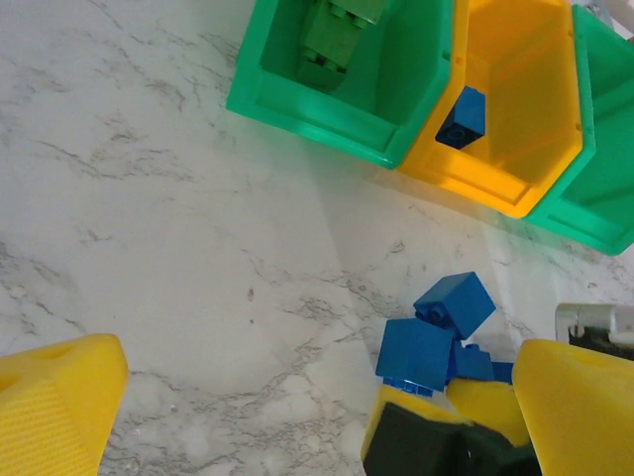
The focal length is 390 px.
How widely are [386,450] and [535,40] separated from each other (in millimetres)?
346

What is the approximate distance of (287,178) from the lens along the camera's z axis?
0.868 feet

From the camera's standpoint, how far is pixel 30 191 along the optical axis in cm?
20.2

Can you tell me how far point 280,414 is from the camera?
227 millimetres

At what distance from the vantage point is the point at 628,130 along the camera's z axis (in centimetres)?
35.8

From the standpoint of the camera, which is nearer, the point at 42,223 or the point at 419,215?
the point at 42,223

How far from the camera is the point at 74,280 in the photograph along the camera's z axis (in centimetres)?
20.1

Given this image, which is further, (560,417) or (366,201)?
(366,201)

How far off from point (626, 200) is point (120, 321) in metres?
0.41

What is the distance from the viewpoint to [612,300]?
0.38 metres

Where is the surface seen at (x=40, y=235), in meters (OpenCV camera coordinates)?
(-0.143, 0.000, 0.199)

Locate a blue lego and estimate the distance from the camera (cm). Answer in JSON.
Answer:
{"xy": [465, 118], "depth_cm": 29.7}

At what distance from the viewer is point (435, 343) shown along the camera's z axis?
246 mm

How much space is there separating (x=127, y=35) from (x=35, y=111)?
2.94 inches

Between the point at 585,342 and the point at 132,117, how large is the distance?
257mm

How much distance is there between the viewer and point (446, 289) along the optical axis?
27.1 centimetres

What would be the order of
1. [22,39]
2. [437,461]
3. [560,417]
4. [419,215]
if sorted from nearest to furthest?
[560,417] < [437,461] < [22,39] < [419,215]

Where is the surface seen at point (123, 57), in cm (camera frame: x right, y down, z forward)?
(-11.9, -11.1, 23.8)
